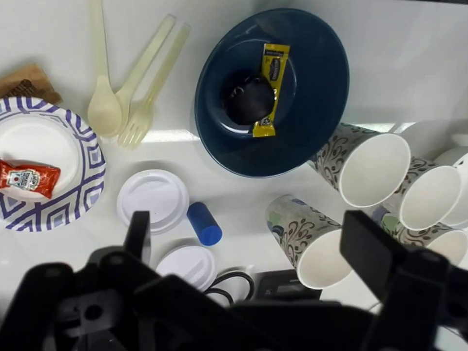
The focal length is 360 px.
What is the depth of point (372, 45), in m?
0.454
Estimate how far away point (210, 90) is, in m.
0.417
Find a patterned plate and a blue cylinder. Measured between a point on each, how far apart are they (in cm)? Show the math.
Patterned plate: pixel (88, 146), depth ≈ 38.0 cm
Blue cylinder: pixel (203, 222), depth ≈ 43.6 cm
Difference in the image plane ≈ 15.3 cm
Depth difference = 43.6 − 38.0 = 5.6 cm
Total distance = √(difference in the image plane² + depth difference²) = √(15.3² + 5.6²) = 16.3 cm
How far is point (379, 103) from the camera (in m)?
0.490
